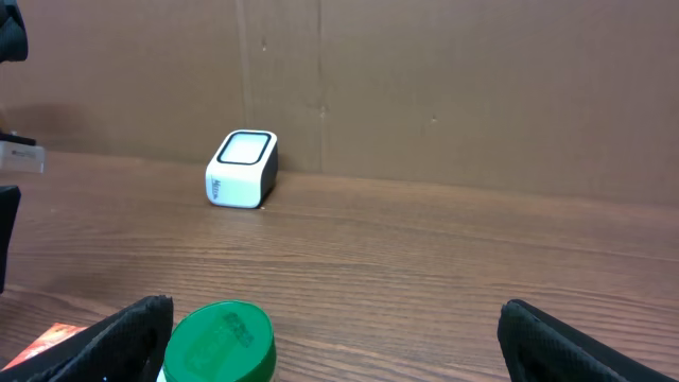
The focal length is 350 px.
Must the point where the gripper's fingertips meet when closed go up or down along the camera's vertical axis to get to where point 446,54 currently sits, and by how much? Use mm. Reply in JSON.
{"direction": "up", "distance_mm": 243}

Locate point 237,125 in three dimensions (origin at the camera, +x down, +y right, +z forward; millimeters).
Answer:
(-122, -190, 659)

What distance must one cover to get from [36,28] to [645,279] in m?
1.06

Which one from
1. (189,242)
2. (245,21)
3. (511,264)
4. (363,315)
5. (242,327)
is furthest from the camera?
(245,21)

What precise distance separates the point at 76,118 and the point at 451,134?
0.77 m

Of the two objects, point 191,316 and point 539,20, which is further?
point 539,20

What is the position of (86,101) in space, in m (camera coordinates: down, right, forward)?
(-0.185, -0.523, 0.713)

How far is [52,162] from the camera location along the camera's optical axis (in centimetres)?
69.9

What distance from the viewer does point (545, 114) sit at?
0.54 metres

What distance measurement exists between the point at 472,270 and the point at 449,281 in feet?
0.13

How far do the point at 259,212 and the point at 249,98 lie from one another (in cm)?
23.3

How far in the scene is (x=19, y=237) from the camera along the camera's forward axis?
0.46 m

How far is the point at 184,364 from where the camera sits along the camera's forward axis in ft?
0.63

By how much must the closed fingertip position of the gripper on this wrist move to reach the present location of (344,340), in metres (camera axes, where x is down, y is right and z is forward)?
(0.101, 0.007, 0.215)

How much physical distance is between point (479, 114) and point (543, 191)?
0.18 m

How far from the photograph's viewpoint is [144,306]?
0.09m

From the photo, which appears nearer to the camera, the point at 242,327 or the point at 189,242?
the point at 242,327

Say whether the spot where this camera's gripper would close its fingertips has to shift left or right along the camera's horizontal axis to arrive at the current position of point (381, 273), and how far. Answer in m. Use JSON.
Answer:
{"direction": "right", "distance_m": 0.052}

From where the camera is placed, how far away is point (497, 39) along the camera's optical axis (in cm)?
50.7

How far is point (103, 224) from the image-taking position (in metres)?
0.48

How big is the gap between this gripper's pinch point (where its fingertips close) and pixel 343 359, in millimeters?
225

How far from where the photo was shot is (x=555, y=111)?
1.743 feet

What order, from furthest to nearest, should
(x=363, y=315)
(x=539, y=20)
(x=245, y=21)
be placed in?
1. (x=245, y=21)
2. (x=539, y=20)
3. (x=363, y=315)

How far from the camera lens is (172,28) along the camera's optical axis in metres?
0.60

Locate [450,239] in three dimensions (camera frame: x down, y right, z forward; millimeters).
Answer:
(66, 152, 459)

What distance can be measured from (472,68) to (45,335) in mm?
599

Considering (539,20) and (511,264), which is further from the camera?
(539,20)
